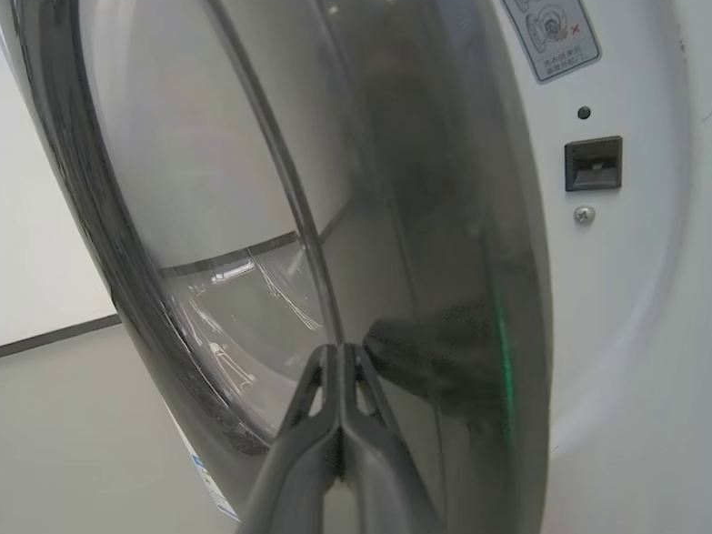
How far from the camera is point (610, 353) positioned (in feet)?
0.707

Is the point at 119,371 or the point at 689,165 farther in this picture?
the point at 119,371

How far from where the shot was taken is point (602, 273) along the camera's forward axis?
20.7cm

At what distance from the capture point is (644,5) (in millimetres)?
162

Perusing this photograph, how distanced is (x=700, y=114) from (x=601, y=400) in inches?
5.16

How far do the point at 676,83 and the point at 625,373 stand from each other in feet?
0.403

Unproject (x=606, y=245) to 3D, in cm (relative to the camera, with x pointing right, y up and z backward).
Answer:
(10.7, 0.9, -20.2)

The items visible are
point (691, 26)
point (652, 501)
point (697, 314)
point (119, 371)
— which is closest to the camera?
point (691, 26)

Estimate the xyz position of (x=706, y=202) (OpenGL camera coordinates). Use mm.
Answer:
(126, 23, -170)

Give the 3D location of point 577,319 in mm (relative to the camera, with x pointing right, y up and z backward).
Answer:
(105, -25, -221)

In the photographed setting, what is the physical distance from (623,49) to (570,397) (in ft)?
0.522

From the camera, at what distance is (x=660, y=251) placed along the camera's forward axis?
189mm

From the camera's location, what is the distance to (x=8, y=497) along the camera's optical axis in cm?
73.9

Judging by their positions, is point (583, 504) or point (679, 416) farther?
point (583, 504)

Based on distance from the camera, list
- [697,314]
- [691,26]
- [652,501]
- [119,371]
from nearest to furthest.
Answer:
[691,26]
[697,314]
[652,501]
[119,371]

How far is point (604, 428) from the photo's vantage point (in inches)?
8.73

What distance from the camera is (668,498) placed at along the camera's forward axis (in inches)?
8.29

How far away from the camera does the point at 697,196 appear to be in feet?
0.564

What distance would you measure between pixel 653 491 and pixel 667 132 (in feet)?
0.531

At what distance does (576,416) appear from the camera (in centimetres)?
23.3

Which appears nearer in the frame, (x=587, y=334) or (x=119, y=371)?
(x=587, y=334)

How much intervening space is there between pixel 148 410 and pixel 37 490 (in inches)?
9.20

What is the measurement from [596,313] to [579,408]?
52mm
